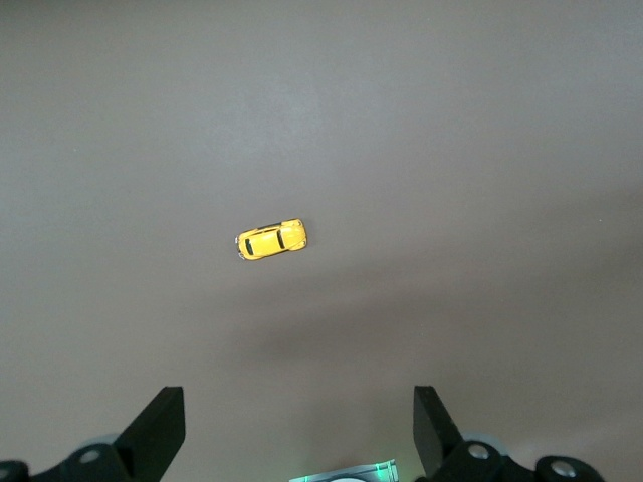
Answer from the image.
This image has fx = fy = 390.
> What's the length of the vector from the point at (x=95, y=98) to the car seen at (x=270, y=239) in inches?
around 13.3 inches
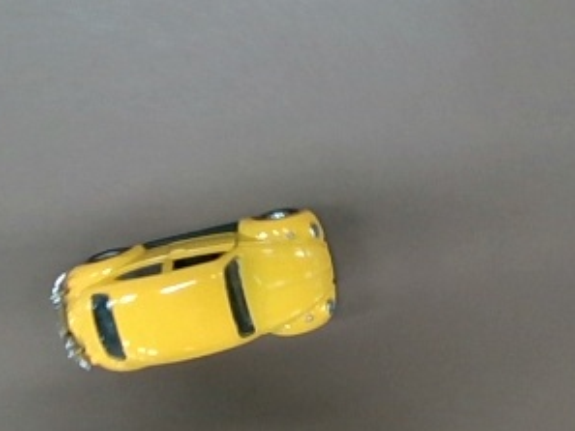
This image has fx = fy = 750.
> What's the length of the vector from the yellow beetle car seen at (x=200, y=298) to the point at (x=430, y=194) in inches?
around 4.0 inches
